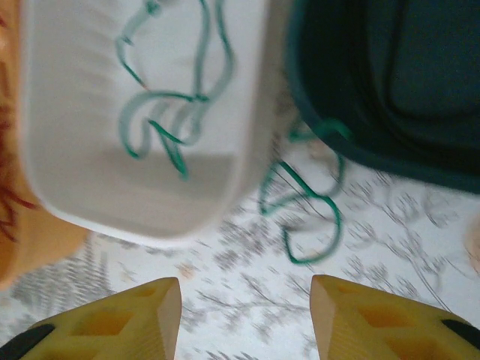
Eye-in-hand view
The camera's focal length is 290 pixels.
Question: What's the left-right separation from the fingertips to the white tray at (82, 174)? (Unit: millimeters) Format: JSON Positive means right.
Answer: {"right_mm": -114}

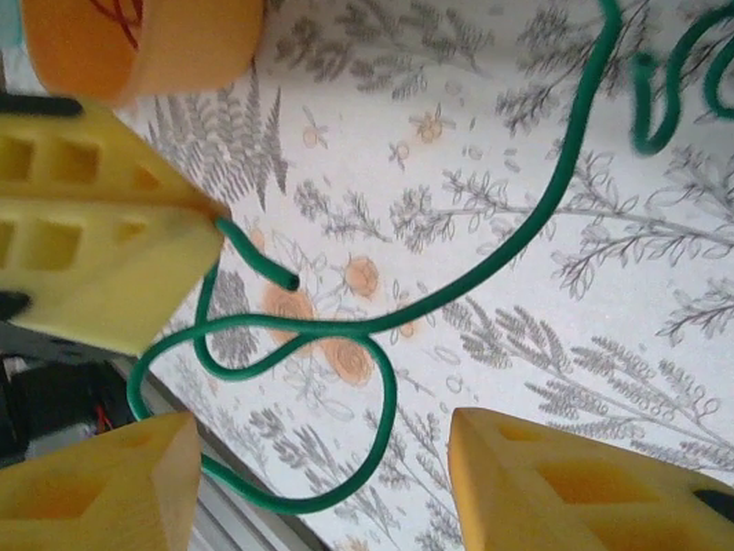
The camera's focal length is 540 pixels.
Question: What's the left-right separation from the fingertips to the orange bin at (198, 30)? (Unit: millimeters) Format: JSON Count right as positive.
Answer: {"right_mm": -49}

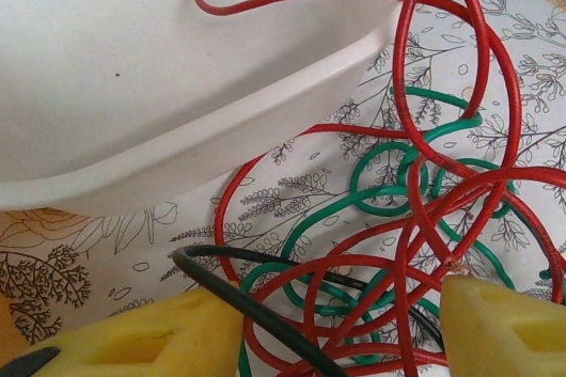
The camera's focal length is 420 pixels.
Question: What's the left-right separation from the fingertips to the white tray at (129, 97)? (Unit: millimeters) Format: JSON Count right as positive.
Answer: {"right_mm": -85}

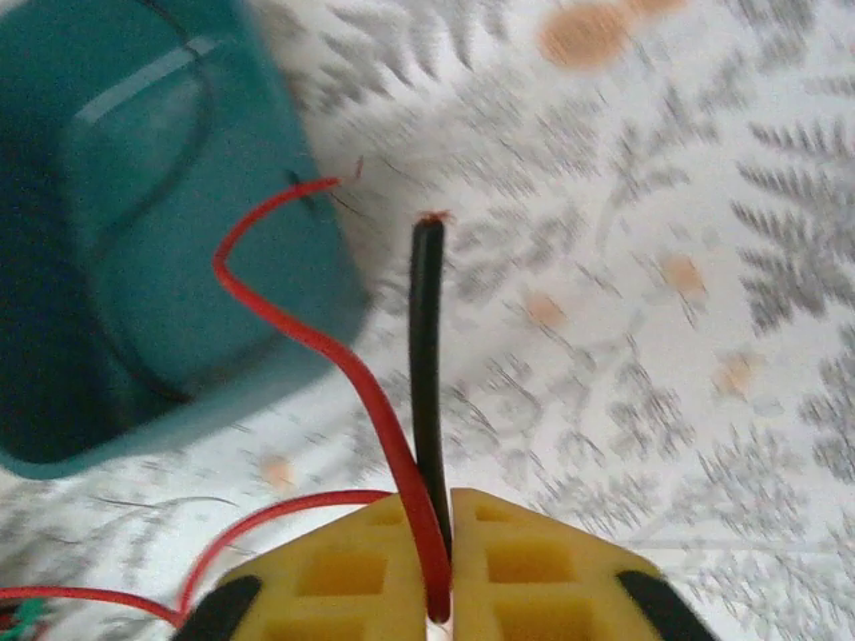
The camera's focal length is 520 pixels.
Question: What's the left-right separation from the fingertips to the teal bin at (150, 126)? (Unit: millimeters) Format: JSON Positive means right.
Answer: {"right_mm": -163}

